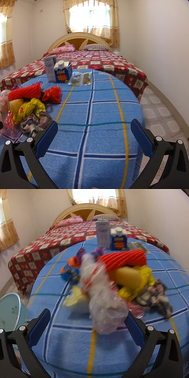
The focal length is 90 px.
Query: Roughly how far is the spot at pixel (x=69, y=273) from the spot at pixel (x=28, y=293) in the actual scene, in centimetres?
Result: Approximately 125.6cm.
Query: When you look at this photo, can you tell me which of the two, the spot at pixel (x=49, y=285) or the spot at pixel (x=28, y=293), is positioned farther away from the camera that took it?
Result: The spot at pixel (x=28, y=293) is more distant.
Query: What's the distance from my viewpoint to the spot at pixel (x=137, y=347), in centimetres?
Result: It's about 10.0cm away.
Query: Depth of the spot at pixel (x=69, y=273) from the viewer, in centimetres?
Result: About 16.1cm from the camera.
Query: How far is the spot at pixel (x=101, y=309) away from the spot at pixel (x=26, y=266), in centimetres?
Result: Roughly 94.1cm in a straight line.
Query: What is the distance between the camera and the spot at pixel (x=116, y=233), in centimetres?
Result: The camera is 31.9cm from the spot at pixel (x=116, y=233).
